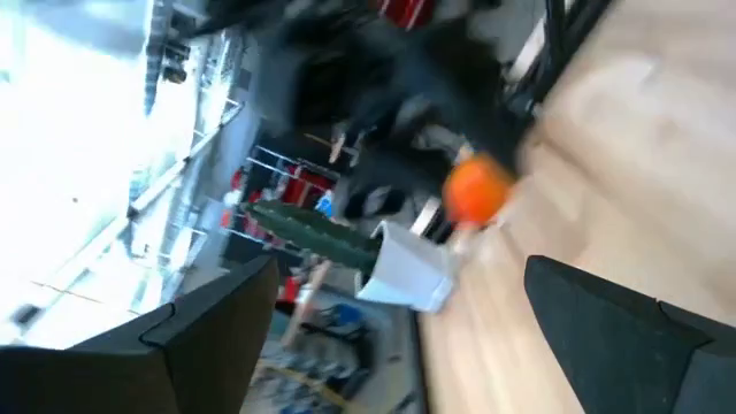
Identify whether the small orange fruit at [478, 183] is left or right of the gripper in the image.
right
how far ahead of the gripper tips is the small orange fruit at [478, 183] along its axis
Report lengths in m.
about 0.065 m
